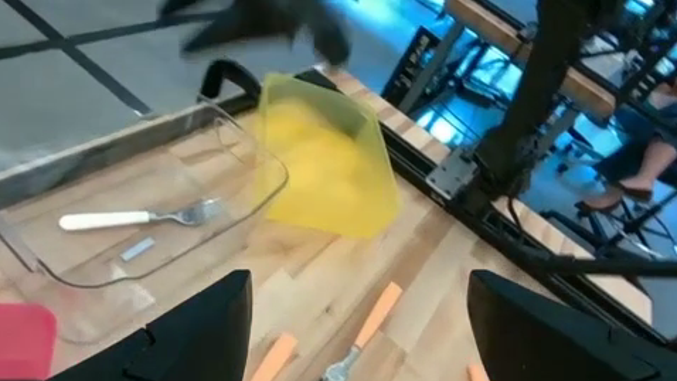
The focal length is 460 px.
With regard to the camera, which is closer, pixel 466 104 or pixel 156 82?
pixel 156 82

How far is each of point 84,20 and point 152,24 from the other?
33.7 centimetres

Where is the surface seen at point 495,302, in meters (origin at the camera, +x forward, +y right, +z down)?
(0.093, 0.031, 0.023)

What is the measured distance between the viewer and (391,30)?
12.640 feet

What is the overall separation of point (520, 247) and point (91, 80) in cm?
182.6

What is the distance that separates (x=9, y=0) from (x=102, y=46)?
0.446 metres

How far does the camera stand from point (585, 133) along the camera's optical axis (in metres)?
3.487

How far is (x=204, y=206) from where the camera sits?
1.791ft

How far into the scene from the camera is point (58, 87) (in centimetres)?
176.7

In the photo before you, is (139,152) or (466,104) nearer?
(139,152)

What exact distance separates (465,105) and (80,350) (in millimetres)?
2977

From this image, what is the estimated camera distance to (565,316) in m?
0.080

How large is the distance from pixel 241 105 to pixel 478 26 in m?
1.485

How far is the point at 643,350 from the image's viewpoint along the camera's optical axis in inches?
2.66

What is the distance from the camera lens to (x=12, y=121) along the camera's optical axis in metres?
1.548

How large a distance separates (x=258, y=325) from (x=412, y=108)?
219.8 centimetres

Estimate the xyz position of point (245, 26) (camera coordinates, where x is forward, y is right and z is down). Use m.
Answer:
(0.316, -0.064, -0.112)

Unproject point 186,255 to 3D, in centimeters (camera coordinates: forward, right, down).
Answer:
(48.7, -16.5, 7.1)

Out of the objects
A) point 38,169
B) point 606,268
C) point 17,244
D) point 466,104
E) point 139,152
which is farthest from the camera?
point 466,104

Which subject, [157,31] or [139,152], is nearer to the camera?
[139,152]

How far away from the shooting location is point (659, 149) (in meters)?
2.124

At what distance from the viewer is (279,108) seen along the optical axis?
73.5cm

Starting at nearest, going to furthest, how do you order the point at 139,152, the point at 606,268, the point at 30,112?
the point at 139,152
the point at 606,268
the point at 30,112
